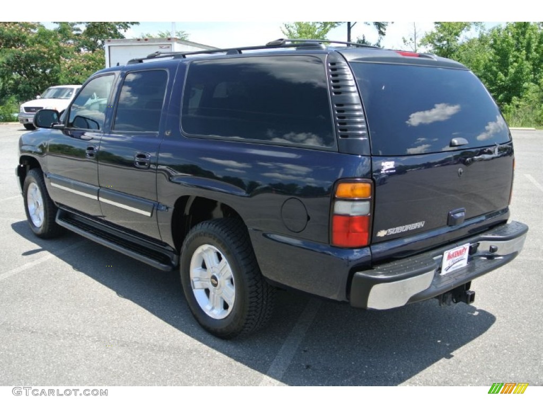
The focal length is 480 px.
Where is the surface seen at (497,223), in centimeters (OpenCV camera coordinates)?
(169, 15, 357)

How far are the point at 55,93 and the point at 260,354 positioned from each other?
19044mm

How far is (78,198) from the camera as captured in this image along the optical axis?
473 cm

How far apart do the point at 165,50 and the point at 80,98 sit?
10.5 meters

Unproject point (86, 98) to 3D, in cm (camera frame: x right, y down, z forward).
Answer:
(-189, -108, 487)

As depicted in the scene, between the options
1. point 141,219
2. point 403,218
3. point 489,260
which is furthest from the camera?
point 141,219

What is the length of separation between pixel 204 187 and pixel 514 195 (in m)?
6.34

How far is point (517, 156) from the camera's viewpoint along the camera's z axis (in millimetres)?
12133

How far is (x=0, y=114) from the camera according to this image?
2403 cm

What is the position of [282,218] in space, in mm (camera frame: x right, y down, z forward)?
(64, 83, 2822)

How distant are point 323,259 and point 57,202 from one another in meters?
3.72

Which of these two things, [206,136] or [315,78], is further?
[206,136]

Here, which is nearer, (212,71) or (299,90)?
(299,90)

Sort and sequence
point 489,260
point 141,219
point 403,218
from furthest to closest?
point 141,219
point 489,260
point 403,218

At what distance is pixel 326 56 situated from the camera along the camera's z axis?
2.79 m

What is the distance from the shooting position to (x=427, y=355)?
3186 mm

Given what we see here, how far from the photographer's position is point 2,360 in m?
3.14

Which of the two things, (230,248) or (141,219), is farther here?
(141,219)

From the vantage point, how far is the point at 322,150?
8.84ft

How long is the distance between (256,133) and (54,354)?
2.00m

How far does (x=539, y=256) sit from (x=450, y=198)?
2.67 metres

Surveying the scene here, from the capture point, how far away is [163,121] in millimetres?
3754

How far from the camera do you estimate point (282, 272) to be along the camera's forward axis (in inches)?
114
